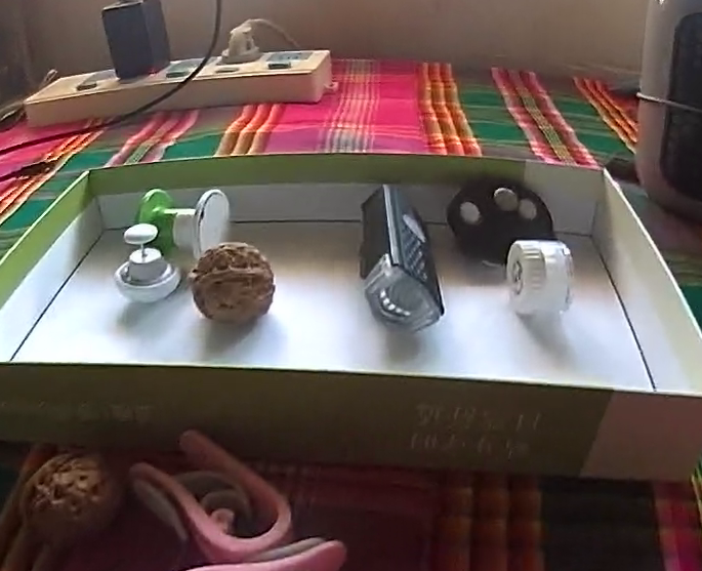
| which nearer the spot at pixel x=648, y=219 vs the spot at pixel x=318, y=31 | the spot at pixel x=648, y=219 |
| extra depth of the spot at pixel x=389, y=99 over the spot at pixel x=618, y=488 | 12 inches |
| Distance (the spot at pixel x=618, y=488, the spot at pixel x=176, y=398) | 5 inches |
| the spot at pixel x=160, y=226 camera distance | 10 inches |
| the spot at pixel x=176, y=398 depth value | 6 inches |
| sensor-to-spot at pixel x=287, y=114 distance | 17 inches |
